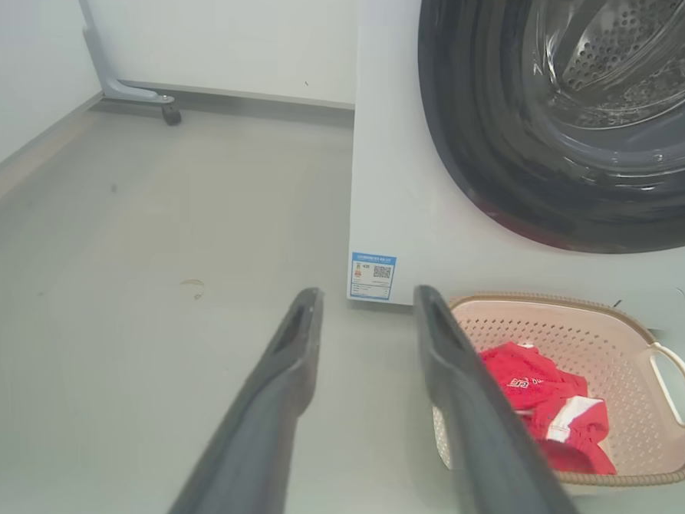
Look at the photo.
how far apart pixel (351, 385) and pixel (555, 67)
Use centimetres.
49 centimetres or so.

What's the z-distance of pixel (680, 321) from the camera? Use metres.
I'd estimate 0.58 metres.

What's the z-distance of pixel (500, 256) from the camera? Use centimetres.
53 centimetres from the camera.

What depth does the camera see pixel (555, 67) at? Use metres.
Somewhere near 0.38 metres.

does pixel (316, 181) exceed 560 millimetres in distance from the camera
yes

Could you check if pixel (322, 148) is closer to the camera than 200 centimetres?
yes

